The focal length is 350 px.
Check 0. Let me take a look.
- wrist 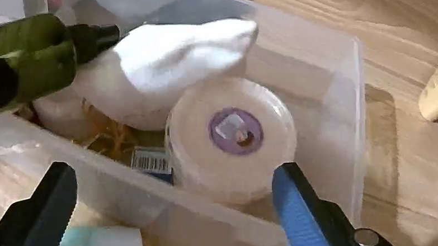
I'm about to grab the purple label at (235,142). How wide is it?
1.1 in

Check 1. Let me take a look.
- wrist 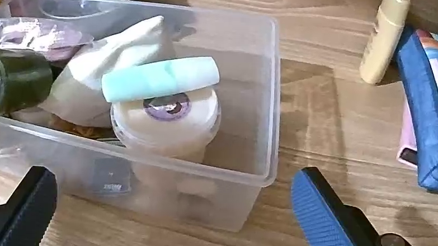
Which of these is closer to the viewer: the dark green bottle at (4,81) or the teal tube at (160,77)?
the dark green bottle

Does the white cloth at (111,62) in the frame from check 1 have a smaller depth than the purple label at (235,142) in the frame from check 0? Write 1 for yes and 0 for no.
0

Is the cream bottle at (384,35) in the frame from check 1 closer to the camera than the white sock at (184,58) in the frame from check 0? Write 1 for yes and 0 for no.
0

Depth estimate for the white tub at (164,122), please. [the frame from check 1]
7.9 in

